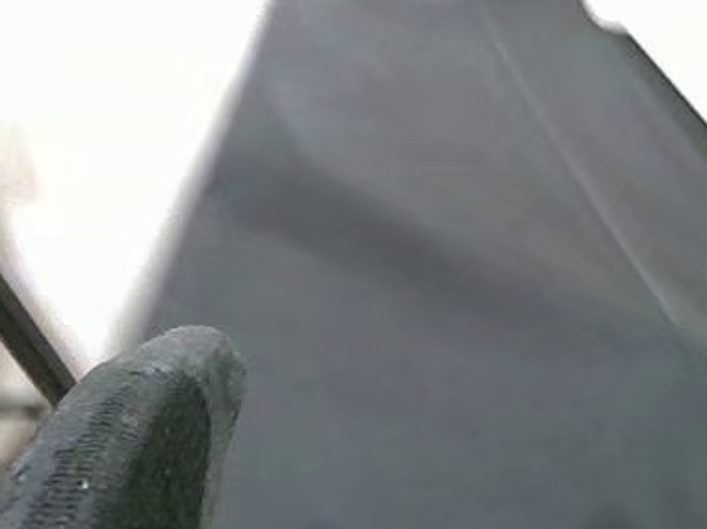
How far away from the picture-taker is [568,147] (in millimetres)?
372

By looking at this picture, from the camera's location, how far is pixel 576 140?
0.376 metres

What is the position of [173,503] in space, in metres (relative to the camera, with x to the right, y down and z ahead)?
(-0.018, 0.025, 0.079)

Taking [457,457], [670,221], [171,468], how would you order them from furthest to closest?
[670,221] > [457,457] > [171,468]

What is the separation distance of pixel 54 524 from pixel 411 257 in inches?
10.77

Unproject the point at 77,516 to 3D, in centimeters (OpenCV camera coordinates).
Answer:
(-2.3, 2.1, 6.6)

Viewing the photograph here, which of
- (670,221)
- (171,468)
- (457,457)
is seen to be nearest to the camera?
(171,468)

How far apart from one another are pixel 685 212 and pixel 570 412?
128 mm

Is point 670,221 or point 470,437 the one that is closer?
point 470,437

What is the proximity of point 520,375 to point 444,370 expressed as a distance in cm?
2.7

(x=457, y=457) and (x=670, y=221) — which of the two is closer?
(x=457, y=457)

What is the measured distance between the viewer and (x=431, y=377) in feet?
0.873

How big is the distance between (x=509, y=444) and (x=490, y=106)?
0.765 ft

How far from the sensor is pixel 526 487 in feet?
0.736

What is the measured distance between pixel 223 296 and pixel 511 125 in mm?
179

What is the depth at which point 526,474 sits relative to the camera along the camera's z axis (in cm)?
22.7

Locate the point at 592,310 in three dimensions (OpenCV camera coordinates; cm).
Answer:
(9.5, 1.8, 29.1)

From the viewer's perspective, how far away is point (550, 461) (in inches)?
9.02

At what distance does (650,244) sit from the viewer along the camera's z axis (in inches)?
12.14

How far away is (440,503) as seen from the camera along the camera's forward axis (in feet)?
0.735

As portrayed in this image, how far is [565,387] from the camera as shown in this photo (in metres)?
0.250

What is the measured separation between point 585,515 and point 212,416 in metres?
0.162

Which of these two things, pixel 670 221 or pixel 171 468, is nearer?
pixel 171 468
